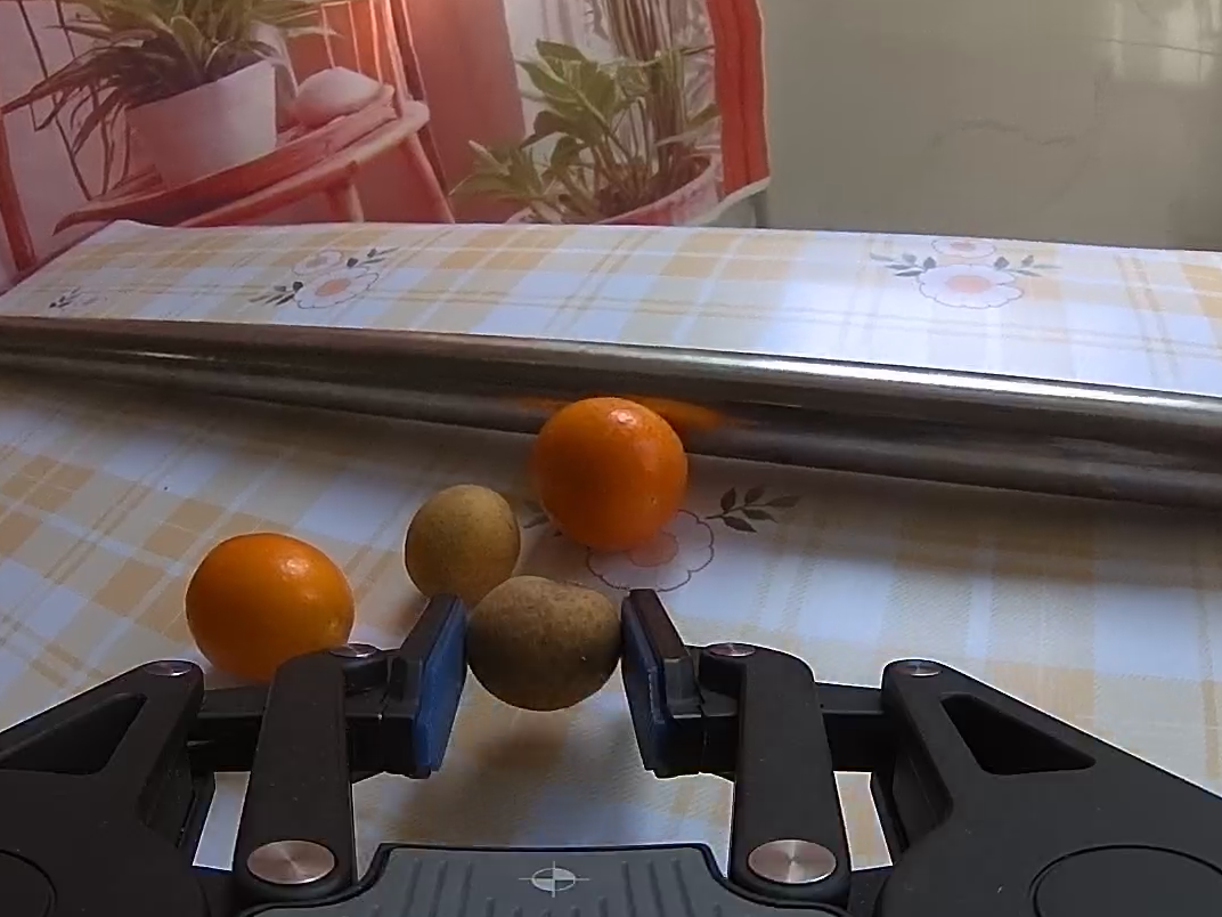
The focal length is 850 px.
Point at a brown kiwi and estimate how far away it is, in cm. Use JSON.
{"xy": [542, 655], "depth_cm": 13.1}
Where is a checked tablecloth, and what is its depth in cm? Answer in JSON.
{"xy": [1039, 642], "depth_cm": 15.4}
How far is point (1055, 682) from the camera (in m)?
0.14
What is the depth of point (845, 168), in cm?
120.1
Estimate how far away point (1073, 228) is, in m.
1.10
